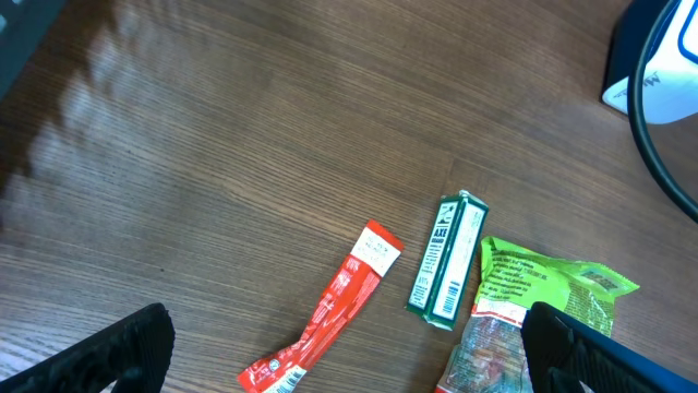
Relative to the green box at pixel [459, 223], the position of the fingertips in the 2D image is lower.
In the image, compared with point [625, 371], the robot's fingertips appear higher.
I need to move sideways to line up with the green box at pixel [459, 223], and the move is 81 mm right.
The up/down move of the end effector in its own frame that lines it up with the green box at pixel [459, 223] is 58 mm down.
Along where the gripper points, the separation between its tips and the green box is 153 mm.
